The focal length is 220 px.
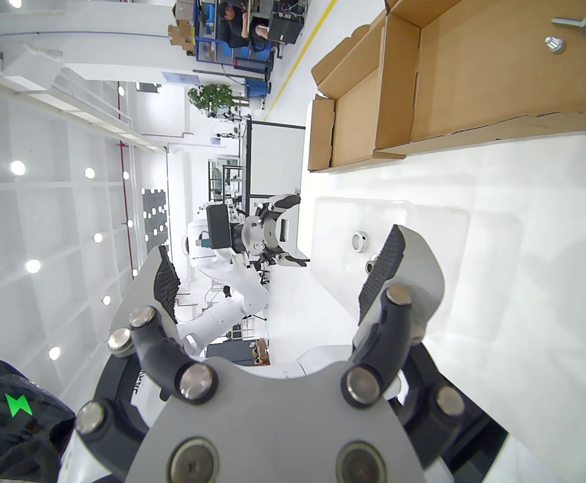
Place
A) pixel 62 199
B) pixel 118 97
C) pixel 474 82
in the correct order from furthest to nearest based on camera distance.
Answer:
pixel 118 97
pixel 62 199
pixel 474 82

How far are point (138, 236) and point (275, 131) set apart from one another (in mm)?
6191

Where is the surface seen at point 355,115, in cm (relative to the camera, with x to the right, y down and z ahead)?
(18.4, -29.6, 53.0)

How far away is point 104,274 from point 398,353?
6.430 metres

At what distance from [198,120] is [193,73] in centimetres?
183.5

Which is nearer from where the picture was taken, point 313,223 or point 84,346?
point 313,223

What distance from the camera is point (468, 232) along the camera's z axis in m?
0.272

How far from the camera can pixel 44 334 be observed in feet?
11.308

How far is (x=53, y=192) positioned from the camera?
12.008ft

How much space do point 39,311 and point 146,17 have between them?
513.3 centimetres

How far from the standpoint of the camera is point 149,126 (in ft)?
18.027

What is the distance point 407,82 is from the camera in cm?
34.3

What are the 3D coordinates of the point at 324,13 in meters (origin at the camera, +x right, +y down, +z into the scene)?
(0.494, -2.424, 2.239)

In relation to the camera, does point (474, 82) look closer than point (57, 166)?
Yes

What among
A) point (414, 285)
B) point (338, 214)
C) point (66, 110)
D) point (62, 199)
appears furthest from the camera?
point (62, 199)

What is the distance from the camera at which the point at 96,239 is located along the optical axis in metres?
4.692

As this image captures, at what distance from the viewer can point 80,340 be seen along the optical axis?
4213 millimetres

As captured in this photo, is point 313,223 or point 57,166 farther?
point 57,166

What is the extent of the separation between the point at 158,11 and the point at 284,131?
14.293 feet

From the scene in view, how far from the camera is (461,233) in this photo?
0.281 metres

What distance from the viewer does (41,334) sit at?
3.394m

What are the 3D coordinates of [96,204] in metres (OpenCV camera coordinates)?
(-4.014, -0.658, 4.720)

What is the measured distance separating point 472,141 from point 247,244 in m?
0.360
